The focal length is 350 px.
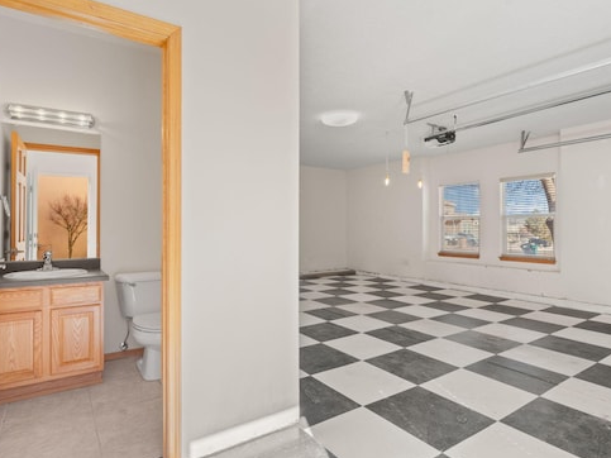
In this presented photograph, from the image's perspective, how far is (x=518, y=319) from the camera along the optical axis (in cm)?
440

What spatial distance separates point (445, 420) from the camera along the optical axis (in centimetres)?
207

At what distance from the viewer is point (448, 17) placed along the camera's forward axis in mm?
2413

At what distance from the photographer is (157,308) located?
2.83 meters

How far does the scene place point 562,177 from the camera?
5161mm

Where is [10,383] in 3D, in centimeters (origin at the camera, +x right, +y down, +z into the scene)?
(-188, 99, 215)

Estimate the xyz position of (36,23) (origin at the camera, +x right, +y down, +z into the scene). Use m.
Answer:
(-2.10, -1.60, 2.62)

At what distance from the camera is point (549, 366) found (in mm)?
2924

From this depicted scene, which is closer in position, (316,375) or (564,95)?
(316,375)

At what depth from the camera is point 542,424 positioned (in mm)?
2066

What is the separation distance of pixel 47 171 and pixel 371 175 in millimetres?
6155

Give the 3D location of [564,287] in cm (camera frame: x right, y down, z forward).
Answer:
(358, 82, 518)

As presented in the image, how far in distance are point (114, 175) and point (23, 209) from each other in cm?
71

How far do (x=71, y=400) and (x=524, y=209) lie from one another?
242 inches

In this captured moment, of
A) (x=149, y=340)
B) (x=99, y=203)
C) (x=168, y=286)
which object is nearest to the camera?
(x=168, y=286)

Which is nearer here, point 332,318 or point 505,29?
point 505,29

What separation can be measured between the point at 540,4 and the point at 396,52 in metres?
0.94

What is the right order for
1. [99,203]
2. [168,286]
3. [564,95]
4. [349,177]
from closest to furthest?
1. [168,286]
2. [99,203]
3. [564,95]
4. [349,177]

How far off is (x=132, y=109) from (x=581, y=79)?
13.3 ft

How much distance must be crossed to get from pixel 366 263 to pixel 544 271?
3.37 m

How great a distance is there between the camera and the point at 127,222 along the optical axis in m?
3.02

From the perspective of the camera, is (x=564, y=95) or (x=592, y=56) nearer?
(x=592, y=56)

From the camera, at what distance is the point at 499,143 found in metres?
5.83
